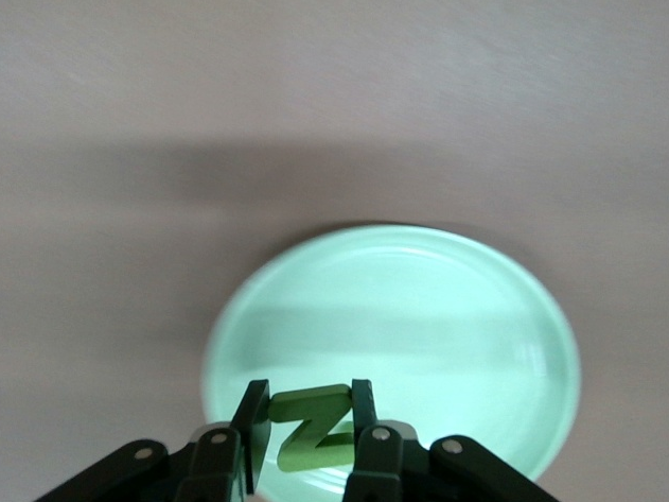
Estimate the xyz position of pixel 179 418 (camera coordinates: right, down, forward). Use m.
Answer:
(-0.099, 0.107, 0.260)

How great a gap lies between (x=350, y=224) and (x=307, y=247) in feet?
0.10

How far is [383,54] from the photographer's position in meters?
0.19

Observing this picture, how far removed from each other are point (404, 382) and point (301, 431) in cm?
10.4

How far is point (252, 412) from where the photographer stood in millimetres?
134

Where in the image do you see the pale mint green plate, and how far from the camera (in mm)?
(419,313), 227 mm

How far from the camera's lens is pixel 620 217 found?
211mm

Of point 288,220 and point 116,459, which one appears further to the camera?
point 288,220

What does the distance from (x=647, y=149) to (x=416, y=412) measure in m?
0.19

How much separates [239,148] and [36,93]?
0.343ft

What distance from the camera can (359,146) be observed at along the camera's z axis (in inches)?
8.12

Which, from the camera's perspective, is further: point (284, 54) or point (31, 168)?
point (31, 168)

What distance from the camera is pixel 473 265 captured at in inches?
8.24

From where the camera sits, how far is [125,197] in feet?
0.72

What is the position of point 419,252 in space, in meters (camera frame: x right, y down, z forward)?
(0.044, 0.001, 0.212)

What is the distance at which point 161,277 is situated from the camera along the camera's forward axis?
0.759ft

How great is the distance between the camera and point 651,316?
22.6 centimetres

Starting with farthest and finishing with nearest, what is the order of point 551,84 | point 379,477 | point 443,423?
1. point 443,423
2. point 551,84
3. point 379,477
